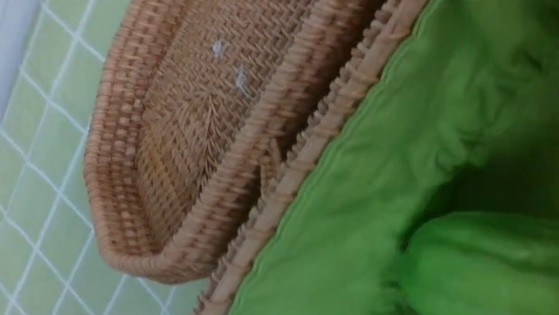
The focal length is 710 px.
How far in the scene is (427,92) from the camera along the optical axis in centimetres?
20.6

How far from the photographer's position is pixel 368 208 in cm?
22.5

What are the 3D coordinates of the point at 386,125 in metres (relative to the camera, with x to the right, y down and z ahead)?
(0.031, -0.009, 0.206)

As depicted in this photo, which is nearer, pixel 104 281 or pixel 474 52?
pixel 474 52

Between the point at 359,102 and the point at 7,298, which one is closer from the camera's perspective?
the point at 359,102

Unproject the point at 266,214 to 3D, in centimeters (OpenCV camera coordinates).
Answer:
(-0.4, 1.7, 21.6)

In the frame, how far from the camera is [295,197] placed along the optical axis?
21.3 cm

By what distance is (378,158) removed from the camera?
0.214 metres

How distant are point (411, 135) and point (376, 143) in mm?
12

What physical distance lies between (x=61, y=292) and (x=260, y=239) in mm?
307

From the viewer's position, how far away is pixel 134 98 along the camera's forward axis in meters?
0.398

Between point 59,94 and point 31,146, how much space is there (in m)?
0.046

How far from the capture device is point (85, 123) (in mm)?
475

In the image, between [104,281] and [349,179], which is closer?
[349,179]

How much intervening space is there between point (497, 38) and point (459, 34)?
1.0cm

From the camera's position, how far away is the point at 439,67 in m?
0.202

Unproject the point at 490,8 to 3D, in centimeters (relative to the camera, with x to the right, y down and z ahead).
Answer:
(5.5, -3.9, 18.9)

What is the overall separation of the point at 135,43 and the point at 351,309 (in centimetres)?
22.4

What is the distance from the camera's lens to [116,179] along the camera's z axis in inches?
14.63

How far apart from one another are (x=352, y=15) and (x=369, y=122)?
0.042 metres

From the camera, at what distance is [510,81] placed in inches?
8.23
